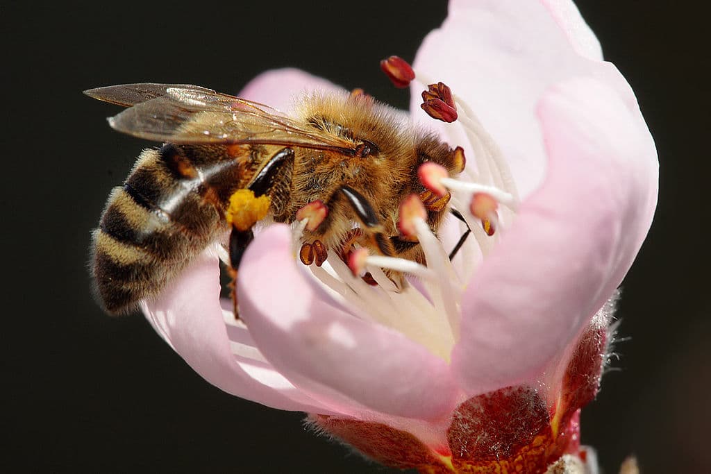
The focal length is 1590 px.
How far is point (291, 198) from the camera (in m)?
0.06
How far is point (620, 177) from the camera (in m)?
0.05
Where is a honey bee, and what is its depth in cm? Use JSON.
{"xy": [253, 171], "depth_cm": 5.5}
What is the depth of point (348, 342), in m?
0.05
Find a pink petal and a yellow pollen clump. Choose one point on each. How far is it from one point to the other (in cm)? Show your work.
Pink petal: pixel (561, 238), depth ≈ 4.9 cm
Yellow pollen clump: pixel (246, 209), depth ≈ 5.4 cm
Gap across the image ≈ 1.0 cm
Depth gap = 5.4 − 4.9 = 0.5 cm
Straight-line distance = √(gap across the image² + depth gap²) = √(1.0² + 0.5²) = 1.1 cm
